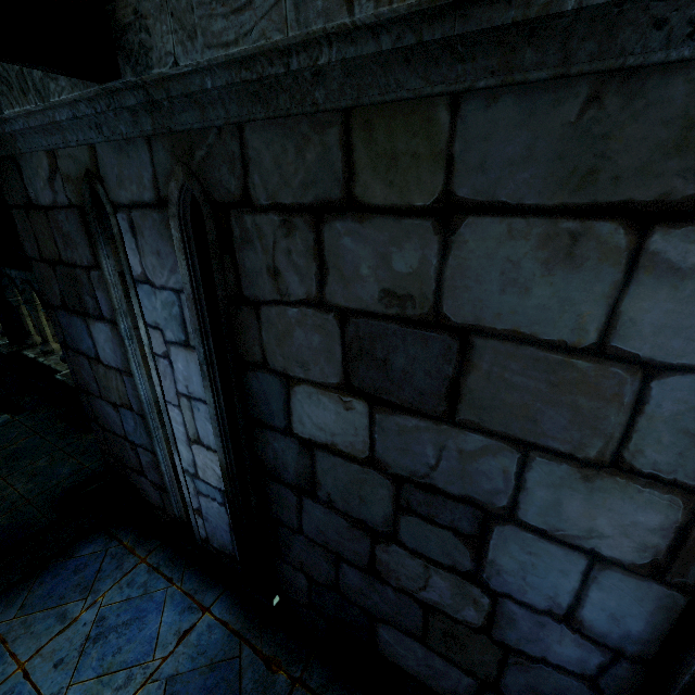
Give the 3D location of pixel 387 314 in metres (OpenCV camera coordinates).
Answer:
(0.18, -0.15, 1.59)

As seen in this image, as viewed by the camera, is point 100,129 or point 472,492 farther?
point 100,129

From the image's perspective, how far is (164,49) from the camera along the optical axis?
1.50 meters

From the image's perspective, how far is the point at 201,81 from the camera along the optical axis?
5.04 ft

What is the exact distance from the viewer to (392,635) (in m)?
2.50

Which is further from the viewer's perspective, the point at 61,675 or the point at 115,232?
the point at 61,675

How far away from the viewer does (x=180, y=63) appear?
1479 mm

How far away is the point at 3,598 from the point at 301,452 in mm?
3722

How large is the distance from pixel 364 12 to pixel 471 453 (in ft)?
5.62

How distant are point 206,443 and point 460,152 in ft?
8.81

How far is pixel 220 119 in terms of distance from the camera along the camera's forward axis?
1637mm

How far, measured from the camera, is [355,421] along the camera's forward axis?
1.93 metres

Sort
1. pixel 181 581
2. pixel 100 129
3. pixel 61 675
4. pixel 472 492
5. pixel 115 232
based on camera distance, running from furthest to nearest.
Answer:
pixel 181 581 > pixel 61 675 > pixel 115 232 > pixel 100 129 > pixel 472 492

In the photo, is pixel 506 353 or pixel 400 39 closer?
pixel 400 39

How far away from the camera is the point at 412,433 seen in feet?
5.77

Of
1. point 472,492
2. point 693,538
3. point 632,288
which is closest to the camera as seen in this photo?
point 632,288

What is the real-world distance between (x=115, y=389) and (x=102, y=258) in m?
1.37

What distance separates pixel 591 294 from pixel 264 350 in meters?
1.62

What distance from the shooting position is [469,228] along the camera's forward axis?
1287mm

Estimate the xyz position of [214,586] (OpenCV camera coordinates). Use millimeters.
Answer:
(-1333, 2400, 3482)

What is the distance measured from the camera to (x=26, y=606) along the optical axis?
3.34 m

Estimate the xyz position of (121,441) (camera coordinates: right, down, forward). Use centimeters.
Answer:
(-245, 102, 377)

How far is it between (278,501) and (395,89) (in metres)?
2.59
